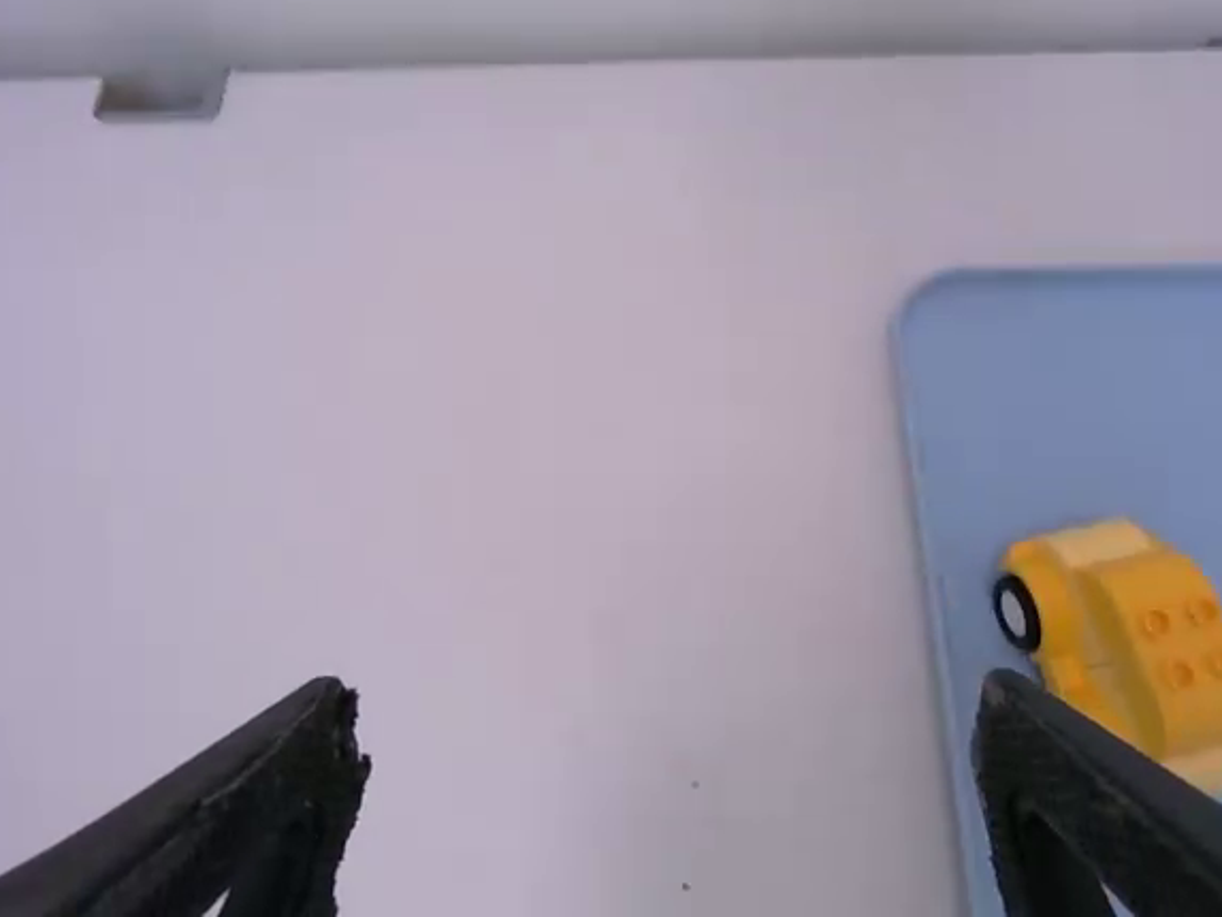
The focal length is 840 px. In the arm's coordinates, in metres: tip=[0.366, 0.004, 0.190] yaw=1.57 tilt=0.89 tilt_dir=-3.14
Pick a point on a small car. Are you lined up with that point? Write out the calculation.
Small car: at (1105, 621)
Going straight down, the gripper lands at: (673, 780)
Gap right in the picture ≈ 0.143 m
Gap up in the picture ≈ 0.045 m
Picture right, in the arm's axes = (cos(yaw), sin(yaw)) = (cos(1.57), sin(1.57)) = (0.001, 1.000)
Picture up, in the arm's axes = (-sin(yaw), cos(yaw)) = (-1.000, 0.001)
Move = gap right × picture right + gap up × picture up = 0.143 × (0.001, 1.000) + 0.045 × (-1.000, 0.001) = (-0.045, 0.143) m
New position = tip + move = (0.366, 0.004) + (-0.045, 0.143) = (0.321, 0.147) m
Distance to move = √((-0.045)² + 0.143²) = 0.150 m
Lined up (within 0.02 m)? 0.150 ≥ 0.02, so no
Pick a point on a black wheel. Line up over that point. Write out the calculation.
Black wheel: at (1018, 613)
Going straight down, the gripper lands at: (673, 780)
Gap right in the picture ≈ 0.127 m
Gap up in the picture ≈ 0.055 m
Picture right, in the arm's axes = (cos(yaw), sin(yaw)) = (cos(1.57), sin(1.57)) = (0.001, 1.000)
Picture up, in the arm's axes = (-sin(yaw), cos(yaw)) = (-1.000, 0.001)
Move = gap right × picture right + gap up × picture up = 0.127 × (0.001, 1.000) + 0.055 × (-1.000, 0.001) = (-0.055, 0.127) m
New position = tip + move = (0.366, 0.004) + (-0.055, 0.127) = (0.311, 0.131) m
Distance to move = √((-0.055)² + 0.127²) = 0.138 m
Already lined up (within 0.02 m)? 0.138 ≥ 0.02, so no
